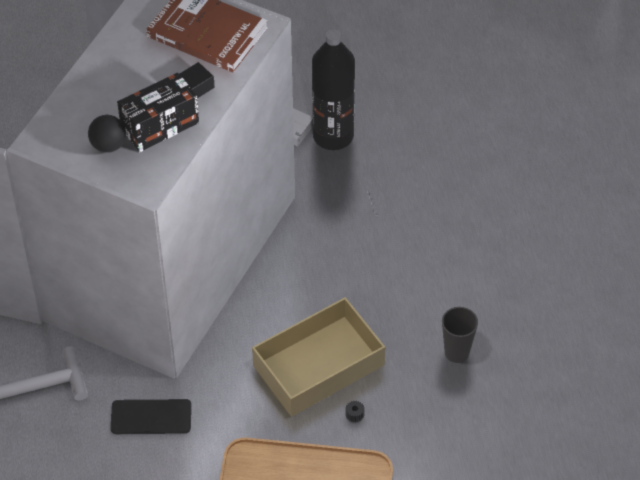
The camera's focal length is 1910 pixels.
Q: When you look at this picture and think about how far things are from the camera, which would you say is nearer, the box located at x=158, y=111 or the spot at x=43, y=78?
A) the box located at x=158, y=111 B) the spot at x=43, y=78
A: A) the box located at x=158, y=111
Q: The cup located at x=458, y=333 is how far from the camera?
A) 0.9 meters B) 3.7 meters C) 1.8 meters
A: B) 3.7 meters
Q: How far is the box located at x=158, y=111 away from the phone located at x=151, y=416?
A) 0.7 meters B) 0.9 meters C) 0.5 meters
A: A) 0.7 meters
Q: How far is the cup located at x=458, y=333 away from the spot at x=192, y=263?
A) 0.3 meters B) 0.6 meters
A: B) 0.6 meters
Q: what depth is the spot at x=192, y=263 at
A) 7.3 meters B) 3.5 meters C) 0.8 meters D) 1.7 meters
A: B) 3.5 meters
Q: Depth of the ball located at x=106, y=133 from the viewer?
A) 3.3 meters B) 2.2 meters
A: A) 3.3 meters
Q: What is the distance between the camera and the phone located at x=151, y=416?
A) 3.6 meters B) 2.2 meters
A: A) 3.6 meters
